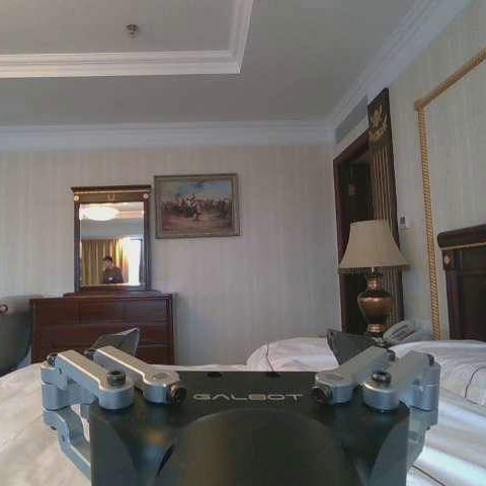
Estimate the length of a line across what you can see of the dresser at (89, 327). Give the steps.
Real span ≈ 112.4 cm
Endpoints: (32, 327), (172, 327)
Apparent span = 172 - 32 = 140 px
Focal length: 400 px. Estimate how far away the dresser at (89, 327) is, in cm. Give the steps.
Distance = focal length · real span / apparent span = 400 · 112.4 / 140 = 321.1 cm
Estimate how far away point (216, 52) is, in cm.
283.2
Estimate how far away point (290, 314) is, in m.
3.719
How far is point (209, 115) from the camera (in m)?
3.643
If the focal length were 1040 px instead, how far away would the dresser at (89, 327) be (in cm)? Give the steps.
Distance = focal length · real span / apparent span = 1040 · 112.4 / 140 = 835.0 cm
